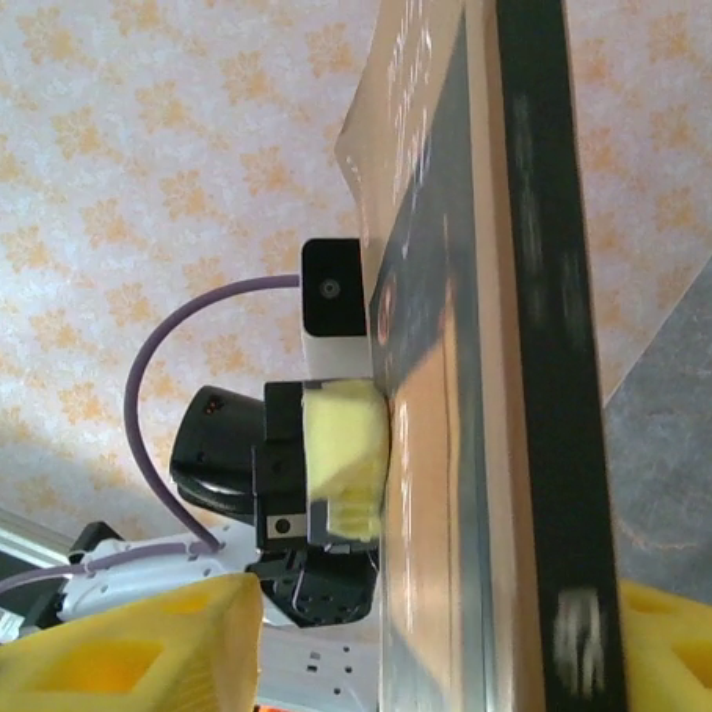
Q1. I need the gripper to get away from the cover at pixel x=510, y=314. In the image, should it go down or up?
1. up
2. down
A1. 2. down

Q2. Toward which side of the image, left or right, must the cover at pixel x=510, y=314 move to be horizontally centred?
1. right
2. left
A2. 2. left

